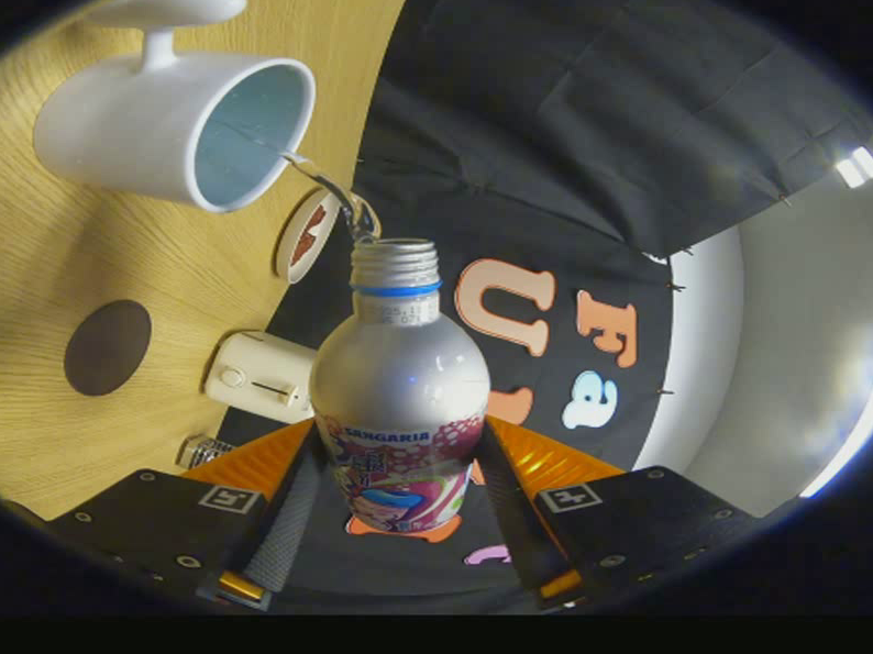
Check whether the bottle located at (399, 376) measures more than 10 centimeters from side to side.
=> no
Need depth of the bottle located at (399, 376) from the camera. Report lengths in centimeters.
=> 10.3
